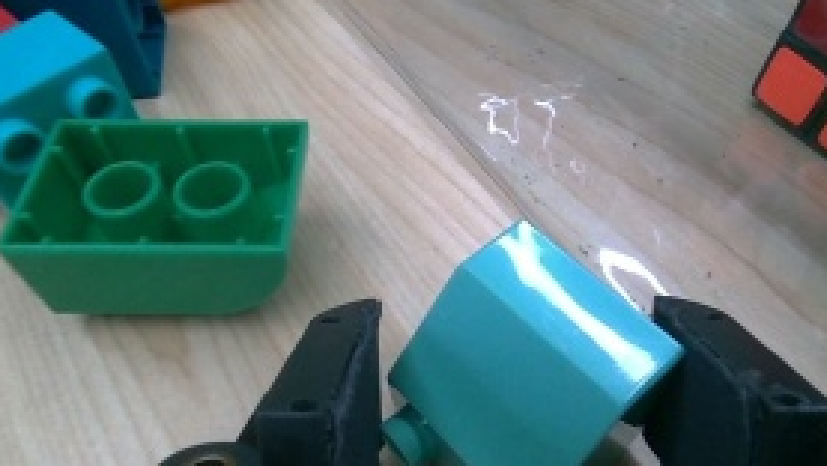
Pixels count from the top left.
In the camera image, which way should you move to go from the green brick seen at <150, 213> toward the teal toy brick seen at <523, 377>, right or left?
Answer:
right
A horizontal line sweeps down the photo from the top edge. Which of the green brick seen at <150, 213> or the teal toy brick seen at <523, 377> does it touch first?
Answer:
the green brick
